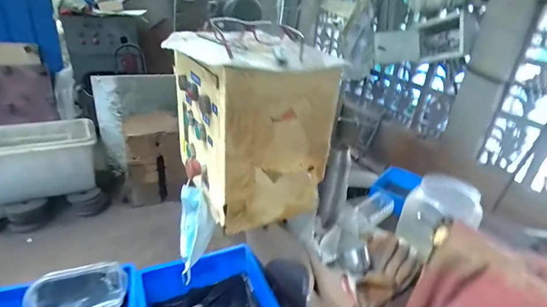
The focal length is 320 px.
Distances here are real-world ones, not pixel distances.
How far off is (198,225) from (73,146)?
175.0cm

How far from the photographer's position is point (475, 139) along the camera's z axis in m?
2.333

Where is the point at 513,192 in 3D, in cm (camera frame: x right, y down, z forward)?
(159.9, 25.9, 212.3)

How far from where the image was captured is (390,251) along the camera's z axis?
25.06 inches

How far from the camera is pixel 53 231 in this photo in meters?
1.933

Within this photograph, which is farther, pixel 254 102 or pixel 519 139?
pixel 519 139

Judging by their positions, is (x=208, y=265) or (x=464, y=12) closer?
(x=208, y=265)

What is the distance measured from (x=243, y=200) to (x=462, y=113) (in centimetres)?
244.8

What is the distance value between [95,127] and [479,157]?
277.3 centimetres

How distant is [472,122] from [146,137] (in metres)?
2.314

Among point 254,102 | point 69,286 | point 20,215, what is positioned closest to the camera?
point 254,102

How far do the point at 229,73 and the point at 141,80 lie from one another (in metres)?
1.945

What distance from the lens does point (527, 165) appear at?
207.8cm

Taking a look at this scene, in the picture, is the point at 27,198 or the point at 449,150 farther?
the point at 449,150

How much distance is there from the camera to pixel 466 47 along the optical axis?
2.325 metres

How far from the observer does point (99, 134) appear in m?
2.412

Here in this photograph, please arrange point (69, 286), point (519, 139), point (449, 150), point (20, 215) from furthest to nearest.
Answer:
point (449, 150)
point (519, 139)
point (20, 215)
point (69, 286)

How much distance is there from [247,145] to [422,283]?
1.177ft

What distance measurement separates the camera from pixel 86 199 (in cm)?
198.6

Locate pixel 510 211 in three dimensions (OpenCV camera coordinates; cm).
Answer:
(159.5, 39.3, 214.3)

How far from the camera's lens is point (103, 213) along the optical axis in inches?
81.08

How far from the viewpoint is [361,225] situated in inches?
29.45

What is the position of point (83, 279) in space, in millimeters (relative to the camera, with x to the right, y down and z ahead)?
(-454, 302, 761)
